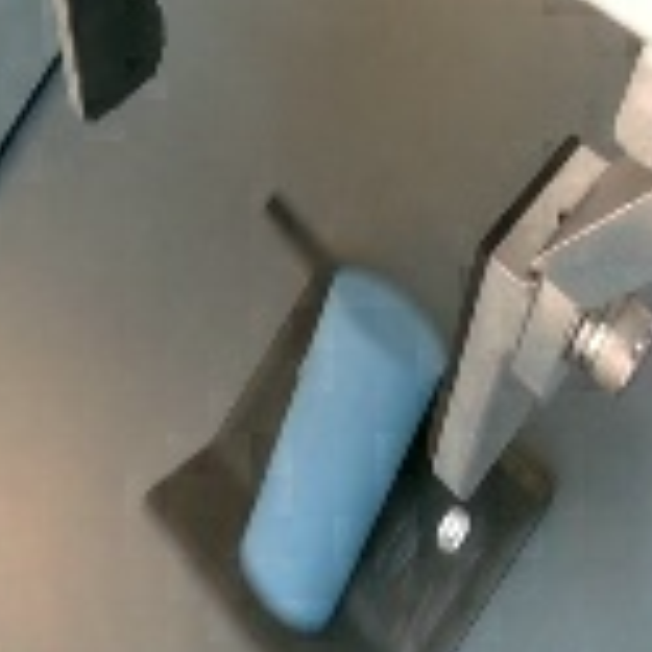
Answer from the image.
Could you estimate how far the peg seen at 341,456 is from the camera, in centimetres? 27.6 centimetres.
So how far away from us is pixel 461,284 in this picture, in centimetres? 34.6 centimetres.
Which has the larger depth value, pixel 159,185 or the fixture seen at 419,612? Pixel 159,185.
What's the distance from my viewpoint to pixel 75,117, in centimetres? 40.8 centimetres.
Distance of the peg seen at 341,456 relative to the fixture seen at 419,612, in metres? 0.075 metres.
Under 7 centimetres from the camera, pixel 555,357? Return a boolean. False
